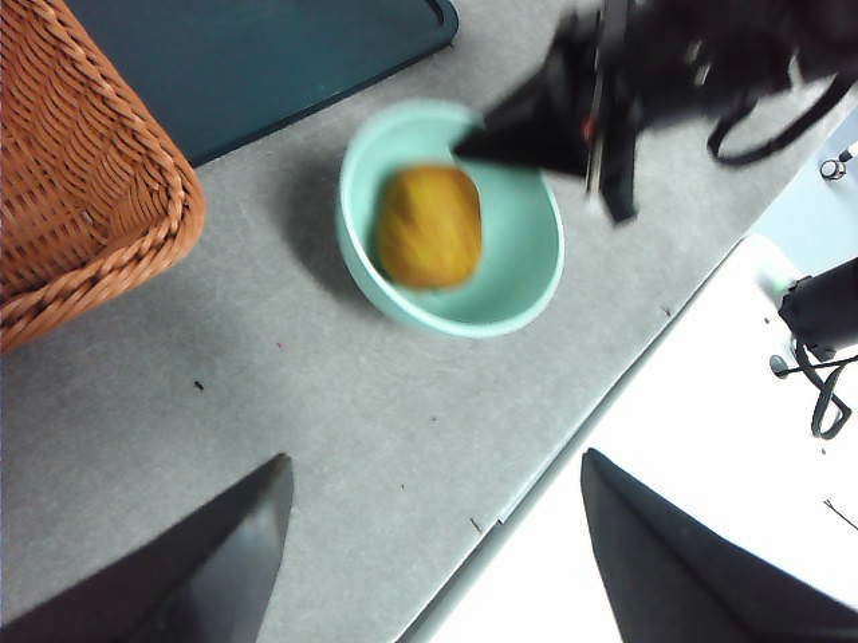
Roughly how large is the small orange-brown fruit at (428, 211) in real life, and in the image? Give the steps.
Real size: about 6.6 cm
Edge pixels: (428, 165), (428, 287)
Apparent size = 287 - 165 = 122 px
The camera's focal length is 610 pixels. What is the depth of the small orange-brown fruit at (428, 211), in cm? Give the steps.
Distance from the camera = focal length * real size / apparent size = 610 * 6.6 / 122 = 33.0 cm
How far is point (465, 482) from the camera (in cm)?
33.3
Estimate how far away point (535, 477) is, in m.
0.354
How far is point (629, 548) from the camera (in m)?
0.096
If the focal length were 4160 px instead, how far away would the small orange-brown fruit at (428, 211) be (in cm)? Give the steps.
Distance from the camera = focal length * real size / apparent size = 4160 * 6.6 / 122 = 225.0 cm
